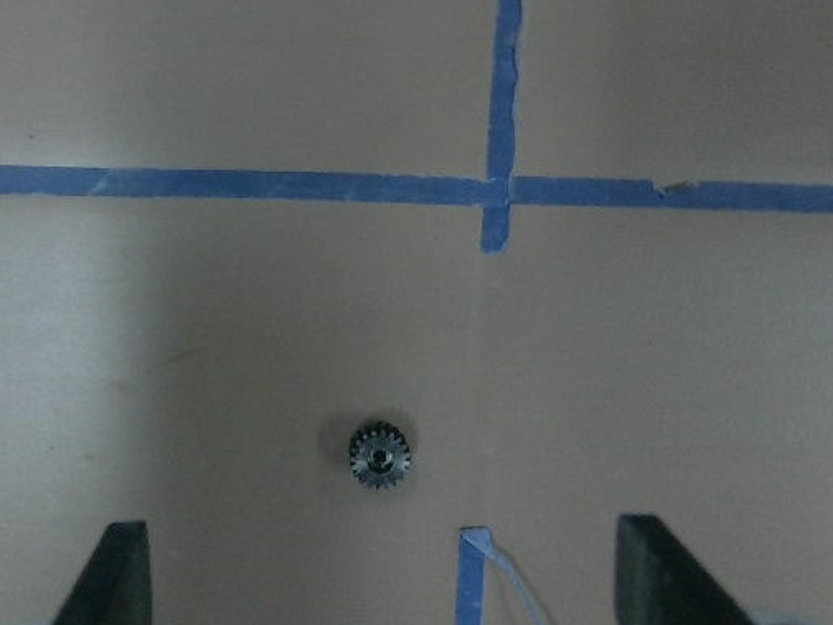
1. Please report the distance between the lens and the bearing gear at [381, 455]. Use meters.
Approx. 0.273 m.
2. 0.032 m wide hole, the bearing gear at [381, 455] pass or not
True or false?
True.
